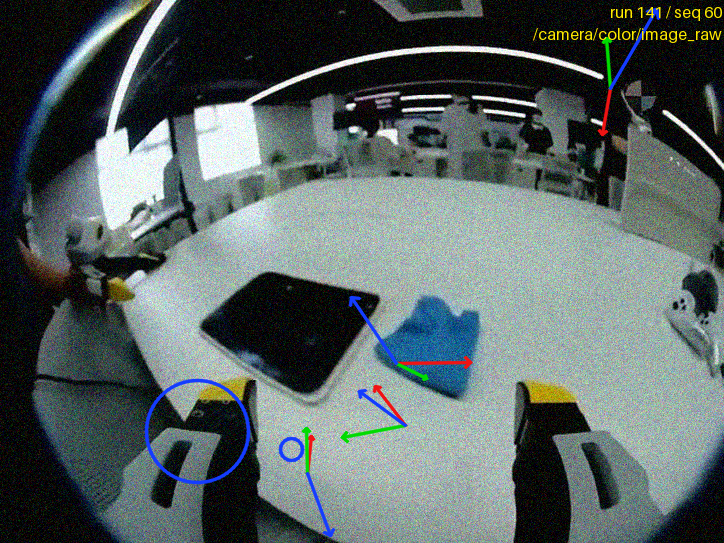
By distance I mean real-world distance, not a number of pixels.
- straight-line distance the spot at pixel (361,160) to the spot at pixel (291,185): 7 feet.
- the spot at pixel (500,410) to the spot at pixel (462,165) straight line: 6 feet.
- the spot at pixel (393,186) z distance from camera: 3 feet.
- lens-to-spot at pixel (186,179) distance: 11 feet.
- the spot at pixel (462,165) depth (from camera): 5 feet.
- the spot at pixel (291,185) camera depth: 13 feet.
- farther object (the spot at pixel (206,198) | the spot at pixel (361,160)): The spot at pixel (206,198).
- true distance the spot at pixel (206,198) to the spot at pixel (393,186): 15 feet.
